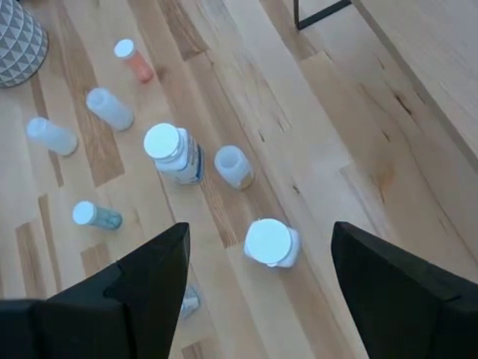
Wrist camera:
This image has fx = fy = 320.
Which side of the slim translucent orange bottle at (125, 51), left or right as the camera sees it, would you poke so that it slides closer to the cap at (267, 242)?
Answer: left
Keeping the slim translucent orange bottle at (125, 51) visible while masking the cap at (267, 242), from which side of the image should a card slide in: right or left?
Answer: right
